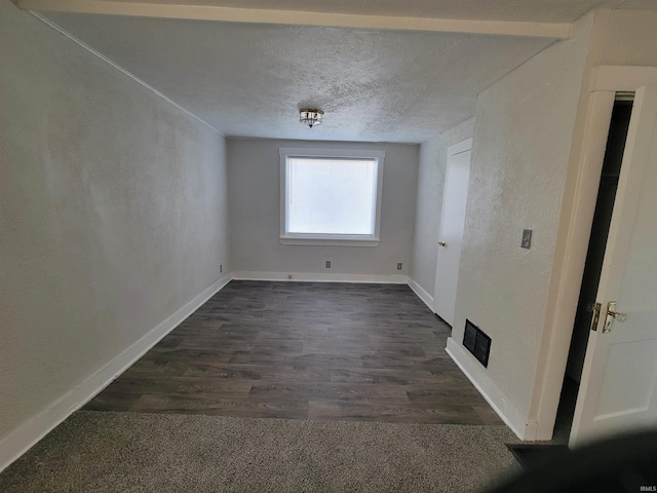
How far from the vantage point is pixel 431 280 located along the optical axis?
381 centimetres

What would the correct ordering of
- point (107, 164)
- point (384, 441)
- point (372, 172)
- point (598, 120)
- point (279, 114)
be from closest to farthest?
point (598, 120) < point (384, 441) < point (107, 164) < point (279, 114) < point (372, 172)

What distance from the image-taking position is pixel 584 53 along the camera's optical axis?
134 centimetres

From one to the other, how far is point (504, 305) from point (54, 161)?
2919 mm

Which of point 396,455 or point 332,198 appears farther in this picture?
point 332,198

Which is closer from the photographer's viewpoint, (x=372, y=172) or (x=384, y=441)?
(x=384, y=441)

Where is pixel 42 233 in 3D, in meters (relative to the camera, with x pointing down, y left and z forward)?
(-0.07, 1.59, 1.55)

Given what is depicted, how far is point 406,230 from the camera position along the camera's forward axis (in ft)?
15.4

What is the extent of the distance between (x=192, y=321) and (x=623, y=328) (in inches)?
138

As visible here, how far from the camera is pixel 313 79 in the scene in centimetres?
210

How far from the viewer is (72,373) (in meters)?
1.76

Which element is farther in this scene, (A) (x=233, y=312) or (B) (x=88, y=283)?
(A) (x=233, y=312)

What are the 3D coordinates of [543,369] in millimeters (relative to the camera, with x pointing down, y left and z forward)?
(693, -1215, 1570)

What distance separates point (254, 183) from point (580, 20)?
4002mm

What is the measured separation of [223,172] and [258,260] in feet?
4.99

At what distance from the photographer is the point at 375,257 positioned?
4.77m

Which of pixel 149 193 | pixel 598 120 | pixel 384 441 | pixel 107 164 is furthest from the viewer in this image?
pixel 149 193

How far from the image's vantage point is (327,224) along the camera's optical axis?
4738 millimetres

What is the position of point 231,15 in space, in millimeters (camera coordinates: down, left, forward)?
(-1169, 492, 1410)

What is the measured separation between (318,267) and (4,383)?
3719mm

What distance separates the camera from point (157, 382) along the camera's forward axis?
2.08 metres

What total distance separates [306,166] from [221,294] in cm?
239

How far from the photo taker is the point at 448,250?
328cm
